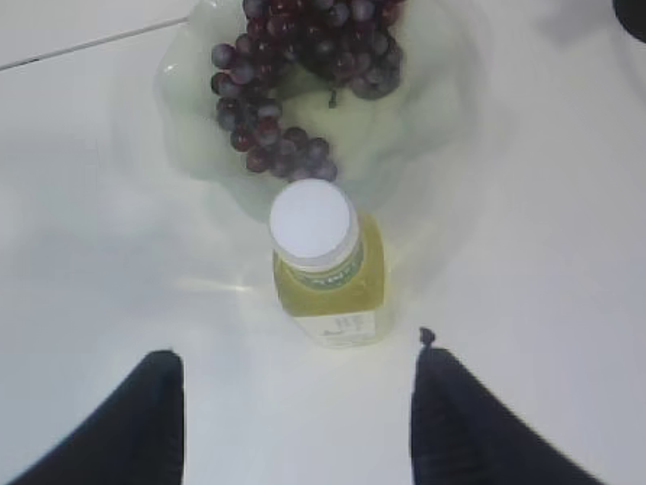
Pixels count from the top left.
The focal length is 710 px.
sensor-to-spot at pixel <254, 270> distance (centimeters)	53
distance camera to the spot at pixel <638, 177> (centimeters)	52
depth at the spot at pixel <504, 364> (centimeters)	49
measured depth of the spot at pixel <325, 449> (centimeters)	49
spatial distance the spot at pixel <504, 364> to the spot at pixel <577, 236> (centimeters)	10
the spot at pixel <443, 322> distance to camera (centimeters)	51
